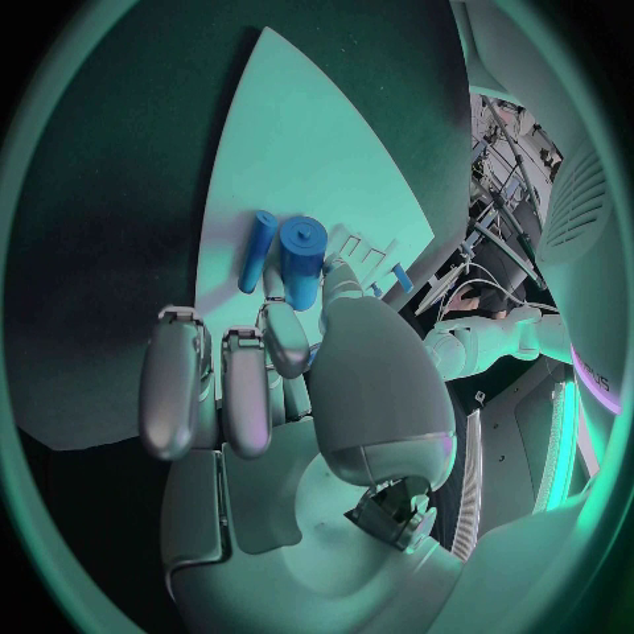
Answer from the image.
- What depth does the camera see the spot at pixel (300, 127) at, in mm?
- 76 mm
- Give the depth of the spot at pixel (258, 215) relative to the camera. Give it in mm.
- 95 mm
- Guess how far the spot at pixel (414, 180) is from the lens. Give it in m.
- 0.155 m
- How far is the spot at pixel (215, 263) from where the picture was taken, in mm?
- 111 mm
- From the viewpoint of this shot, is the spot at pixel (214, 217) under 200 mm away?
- Yes
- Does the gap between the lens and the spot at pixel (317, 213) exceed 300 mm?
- No
